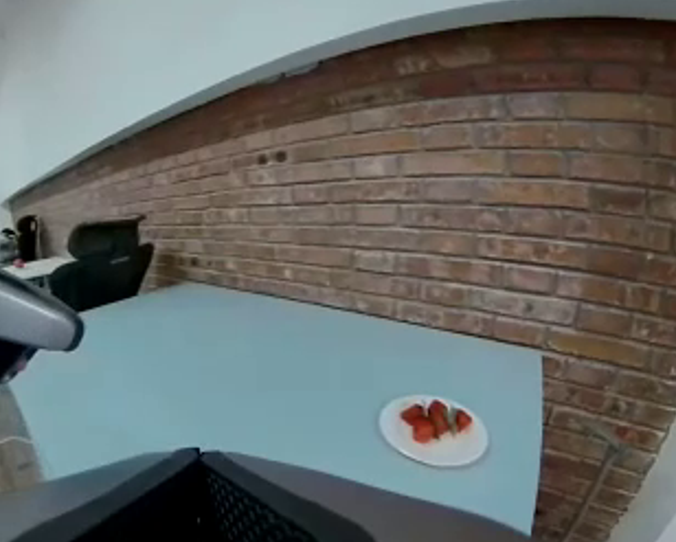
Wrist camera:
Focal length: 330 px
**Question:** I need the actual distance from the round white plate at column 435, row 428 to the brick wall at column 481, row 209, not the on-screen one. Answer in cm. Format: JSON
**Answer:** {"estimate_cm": 40.5}

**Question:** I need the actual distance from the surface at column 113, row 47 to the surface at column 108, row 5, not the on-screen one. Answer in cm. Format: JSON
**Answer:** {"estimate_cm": 19.0}

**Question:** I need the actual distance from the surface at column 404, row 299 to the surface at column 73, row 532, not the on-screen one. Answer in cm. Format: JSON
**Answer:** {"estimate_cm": 73.8}

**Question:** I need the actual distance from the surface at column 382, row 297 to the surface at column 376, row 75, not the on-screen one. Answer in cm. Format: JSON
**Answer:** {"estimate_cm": 46.8}

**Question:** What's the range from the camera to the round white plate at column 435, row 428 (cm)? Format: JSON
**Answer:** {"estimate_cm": 43.6}

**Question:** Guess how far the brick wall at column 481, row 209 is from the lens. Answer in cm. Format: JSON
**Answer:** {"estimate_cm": 65.4}

